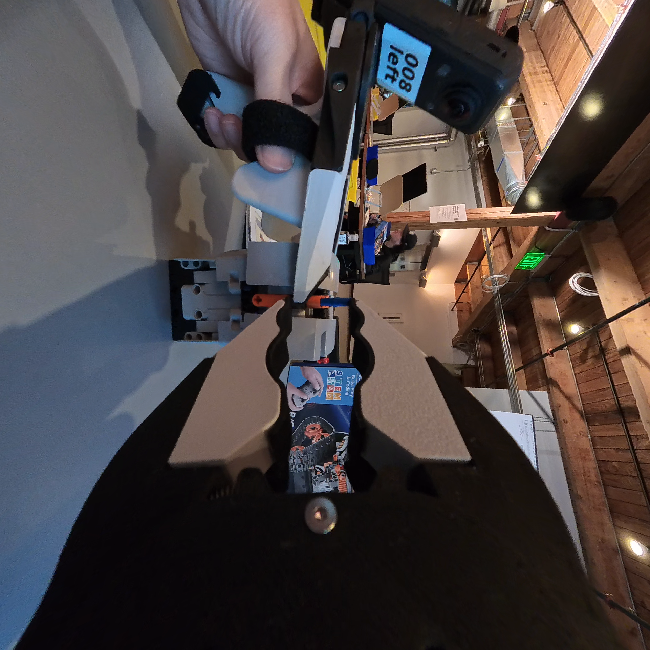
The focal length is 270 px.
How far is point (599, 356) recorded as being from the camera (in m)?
3.255

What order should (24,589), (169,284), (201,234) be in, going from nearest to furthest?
(24,589), (169,284), (201,234)

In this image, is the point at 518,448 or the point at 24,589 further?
the point at 24,589

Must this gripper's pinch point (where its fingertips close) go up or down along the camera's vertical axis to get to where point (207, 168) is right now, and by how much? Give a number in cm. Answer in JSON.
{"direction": "up", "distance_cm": 11.9}

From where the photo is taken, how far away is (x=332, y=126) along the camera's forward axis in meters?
0.127

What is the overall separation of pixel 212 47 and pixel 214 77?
1.3cm

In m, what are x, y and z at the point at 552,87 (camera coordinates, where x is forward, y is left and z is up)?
(3.958, -3.299, 3.451)

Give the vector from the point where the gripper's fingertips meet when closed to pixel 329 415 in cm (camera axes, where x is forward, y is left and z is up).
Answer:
(25.6, -0.9, -14.8)

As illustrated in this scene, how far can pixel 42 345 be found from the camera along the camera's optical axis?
0.390 ft

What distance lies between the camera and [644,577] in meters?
2.655

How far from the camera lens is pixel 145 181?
0.170 meters

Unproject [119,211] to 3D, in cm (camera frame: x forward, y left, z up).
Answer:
(15.4, 11.6, 6.4)

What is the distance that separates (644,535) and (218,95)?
460.8cm

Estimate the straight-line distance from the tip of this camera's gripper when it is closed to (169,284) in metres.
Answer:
0.114

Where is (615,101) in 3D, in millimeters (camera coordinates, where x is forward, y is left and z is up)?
(2184, -2325, 1788)

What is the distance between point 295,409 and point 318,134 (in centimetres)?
37.1

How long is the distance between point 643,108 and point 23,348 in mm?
3815

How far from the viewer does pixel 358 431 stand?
73 mm

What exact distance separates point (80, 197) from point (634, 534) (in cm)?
473.3

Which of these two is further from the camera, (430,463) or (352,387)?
(352,387)

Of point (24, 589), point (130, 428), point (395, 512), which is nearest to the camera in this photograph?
point (395, 512)

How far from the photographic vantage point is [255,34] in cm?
12.7

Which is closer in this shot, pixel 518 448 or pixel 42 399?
pixel 518 448

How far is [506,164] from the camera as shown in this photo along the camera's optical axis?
3974 millimetres

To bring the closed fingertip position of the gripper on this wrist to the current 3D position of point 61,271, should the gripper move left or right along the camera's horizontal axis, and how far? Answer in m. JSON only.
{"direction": "left", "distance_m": 0.120}

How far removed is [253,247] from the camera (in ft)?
0.491

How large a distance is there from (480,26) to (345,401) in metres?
0.387
